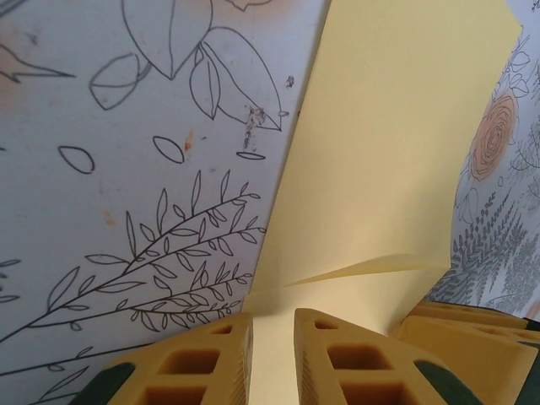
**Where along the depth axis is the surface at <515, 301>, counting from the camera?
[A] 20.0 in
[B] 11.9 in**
[B] 11.9 in

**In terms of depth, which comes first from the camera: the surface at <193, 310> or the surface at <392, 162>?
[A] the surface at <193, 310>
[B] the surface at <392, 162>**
[A] the surface at <193, 310>

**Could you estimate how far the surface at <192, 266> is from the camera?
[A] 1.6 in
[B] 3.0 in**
[B] 3.0 in

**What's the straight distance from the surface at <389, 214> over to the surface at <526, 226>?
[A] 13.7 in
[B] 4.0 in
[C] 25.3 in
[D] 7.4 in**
[D] 7.4 in

